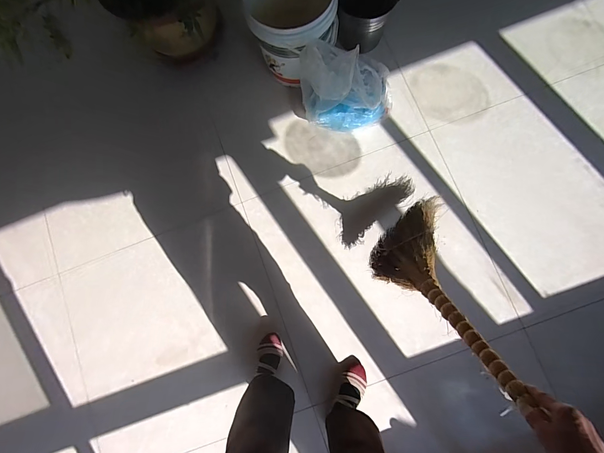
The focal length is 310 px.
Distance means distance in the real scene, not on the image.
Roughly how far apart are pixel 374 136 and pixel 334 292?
0.644 m

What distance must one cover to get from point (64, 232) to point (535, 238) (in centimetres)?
191.0

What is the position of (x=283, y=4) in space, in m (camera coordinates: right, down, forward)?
(-0.069, -0.806, 1.137)

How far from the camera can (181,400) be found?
123.4 cm

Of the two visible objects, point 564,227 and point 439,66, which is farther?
point 439,66

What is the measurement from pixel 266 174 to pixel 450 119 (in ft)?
2.526

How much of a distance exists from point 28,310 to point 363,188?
1509mm

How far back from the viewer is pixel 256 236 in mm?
1261

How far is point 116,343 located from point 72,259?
1.358 feet

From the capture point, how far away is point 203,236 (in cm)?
129.2

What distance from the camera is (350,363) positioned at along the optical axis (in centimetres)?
112.7

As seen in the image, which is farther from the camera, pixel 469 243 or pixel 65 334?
pixel 65 334

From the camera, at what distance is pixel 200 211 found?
1.318 meters

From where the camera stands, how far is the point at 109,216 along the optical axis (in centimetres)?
135.2

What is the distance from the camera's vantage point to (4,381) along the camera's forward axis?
1.332m

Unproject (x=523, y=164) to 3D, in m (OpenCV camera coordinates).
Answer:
(0.844, -0.235, 1.197)

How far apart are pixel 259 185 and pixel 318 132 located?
1.100 ft

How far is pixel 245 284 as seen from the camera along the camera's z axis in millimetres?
1246

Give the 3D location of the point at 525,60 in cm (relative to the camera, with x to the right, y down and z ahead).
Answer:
(97.0, -72.1, 136.3)

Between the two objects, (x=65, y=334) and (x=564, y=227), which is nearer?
(x=564, y=227)

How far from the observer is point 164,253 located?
4.279 ft
